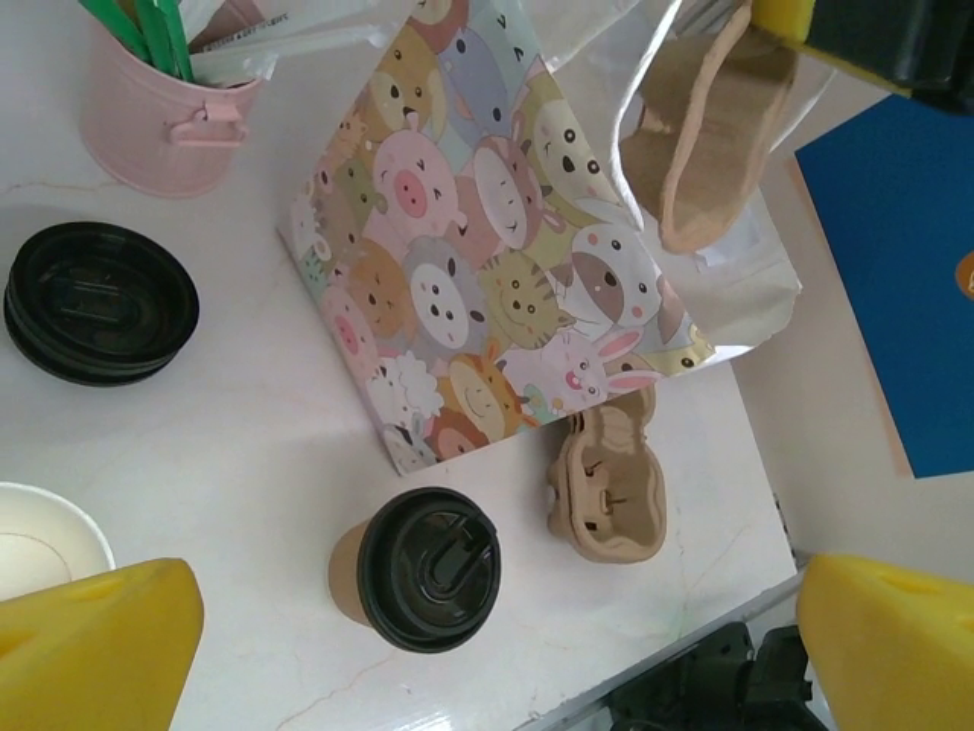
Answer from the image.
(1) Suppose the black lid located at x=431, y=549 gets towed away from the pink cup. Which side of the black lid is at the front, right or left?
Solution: right
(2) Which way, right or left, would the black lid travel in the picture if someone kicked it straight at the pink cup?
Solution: left
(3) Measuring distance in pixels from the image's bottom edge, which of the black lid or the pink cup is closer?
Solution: the black lid
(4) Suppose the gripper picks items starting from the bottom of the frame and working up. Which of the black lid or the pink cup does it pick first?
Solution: the black lid
